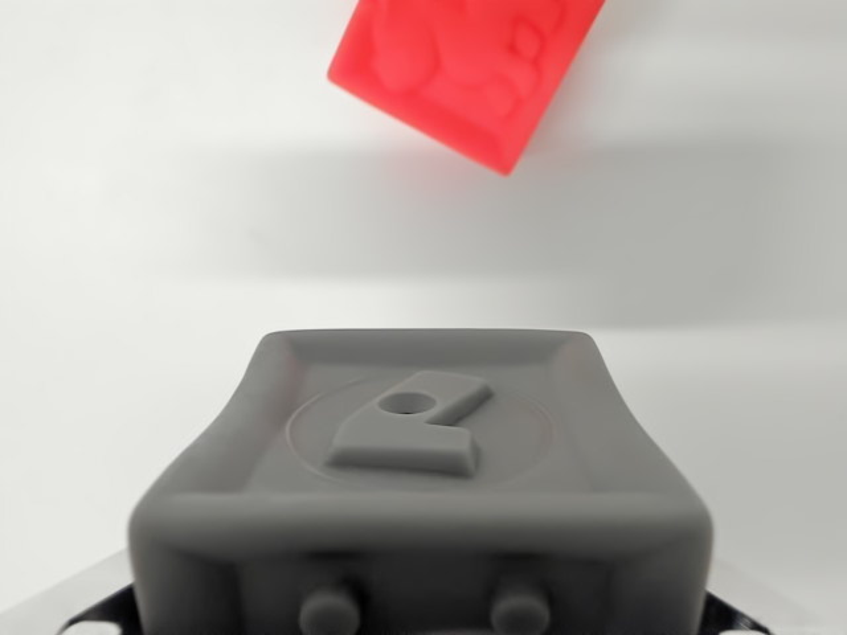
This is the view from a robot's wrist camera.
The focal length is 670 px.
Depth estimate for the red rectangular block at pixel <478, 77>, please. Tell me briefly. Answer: Around 173 mm.
